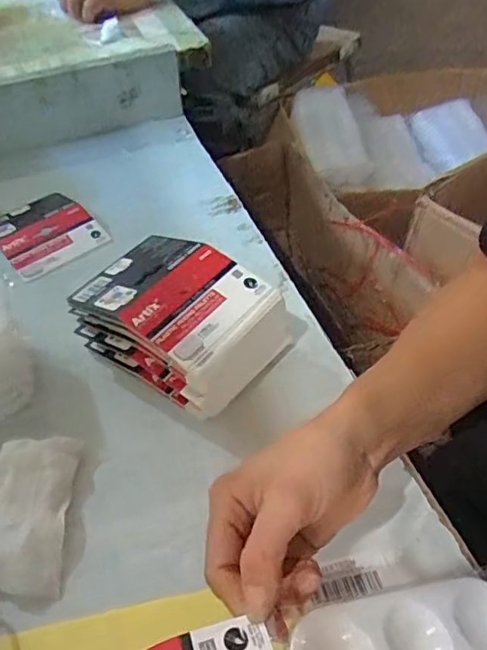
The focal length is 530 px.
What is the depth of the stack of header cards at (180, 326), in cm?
42.0
